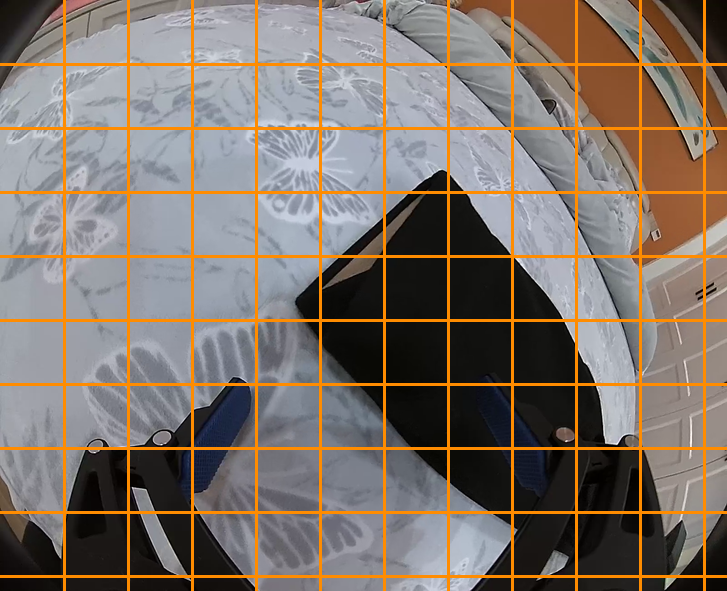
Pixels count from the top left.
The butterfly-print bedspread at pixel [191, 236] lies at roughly 12.4 centimetres from the camera.
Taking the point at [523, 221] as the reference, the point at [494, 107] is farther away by 26.5 centimetres.
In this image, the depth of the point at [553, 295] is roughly 32.9 centimetres.
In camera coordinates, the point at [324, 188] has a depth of 18.0 centimetres.
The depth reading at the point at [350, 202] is 18.8 centimetres.
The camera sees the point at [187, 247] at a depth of 12.2 centimetres.
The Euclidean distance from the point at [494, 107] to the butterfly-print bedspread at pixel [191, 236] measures 87.7 centimetres.
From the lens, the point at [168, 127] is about 13.2 centimetres away.
